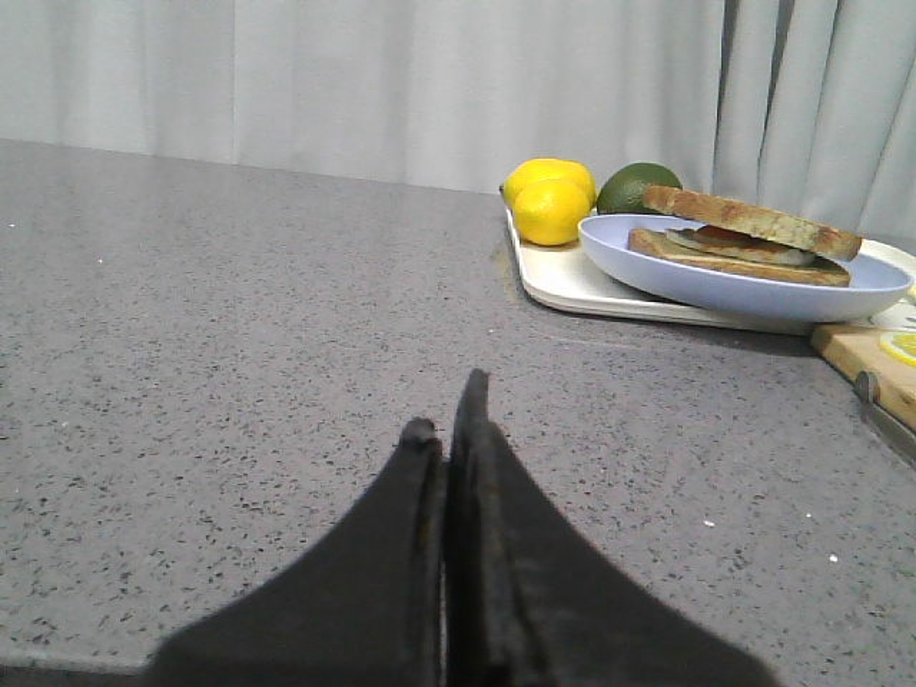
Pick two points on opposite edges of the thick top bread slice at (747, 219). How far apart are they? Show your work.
True span ~ 15.2 cm
Edge pixels: (646, 192), (857, 249)
Span in pixels = sqrt((857 - 646)**2 + (249 - 192)**2) = 219 px
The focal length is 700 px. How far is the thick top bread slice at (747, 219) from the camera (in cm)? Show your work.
Distance = focal length * true span / span in pixels = 700 * 15.2 / 219 = 48.6 cm
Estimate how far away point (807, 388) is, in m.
0.39
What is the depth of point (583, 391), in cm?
35.6
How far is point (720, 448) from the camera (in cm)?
32.0
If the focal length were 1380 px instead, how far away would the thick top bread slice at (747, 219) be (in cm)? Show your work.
Distance = focal length * true span / span in pixels = 1380 * 15.2 / 219 = 95.8 cm
